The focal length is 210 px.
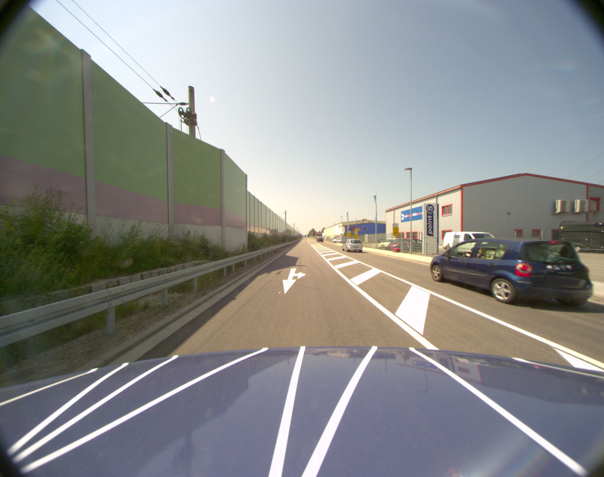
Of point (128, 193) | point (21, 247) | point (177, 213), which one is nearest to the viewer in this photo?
point (21, 247)

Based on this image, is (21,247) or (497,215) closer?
(21,247)

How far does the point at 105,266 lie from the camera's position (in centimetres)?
547

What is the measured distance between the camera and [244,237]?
16.9m

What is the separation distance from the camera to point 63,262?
4639 mm

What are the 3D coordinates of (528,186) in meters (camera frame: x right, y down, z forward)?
(25.52, -6.18, 24.05)

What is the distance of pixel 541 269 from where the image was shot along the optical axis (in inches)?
172

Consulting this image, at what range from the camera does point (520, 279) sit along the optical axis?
14.9 feet

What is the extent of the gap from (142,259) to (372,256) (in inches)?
683

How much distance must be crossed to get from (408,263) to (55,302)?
1507 cm

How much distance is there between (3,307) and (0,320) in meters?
0.60

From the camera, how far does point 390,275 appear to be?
9332mm

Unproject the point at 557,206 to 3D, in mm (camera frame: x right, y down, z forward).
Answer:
(28221, -3789, 23508)

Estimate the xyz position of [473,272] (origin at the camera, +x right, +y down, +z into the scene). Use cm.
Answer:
(463, 87, 578)

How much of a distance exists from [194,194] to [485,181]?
2975cm

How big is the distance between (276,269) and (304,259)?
5506 millimetres

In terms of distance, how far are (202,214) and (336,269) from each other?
767cm

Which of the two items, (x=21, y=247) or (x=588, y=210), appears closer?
(x=21, y=247)

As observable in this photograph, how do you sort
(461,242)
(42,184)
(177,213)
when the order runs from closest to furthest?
1. (42,184)
2. (177,213)
3. (461,242)

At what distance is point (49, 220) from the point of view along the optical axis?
4.99 metres

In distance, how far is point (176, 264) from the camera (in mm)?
8175

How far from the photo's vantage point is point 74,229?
222 inches

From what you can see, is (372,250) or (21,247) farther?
(372,250)
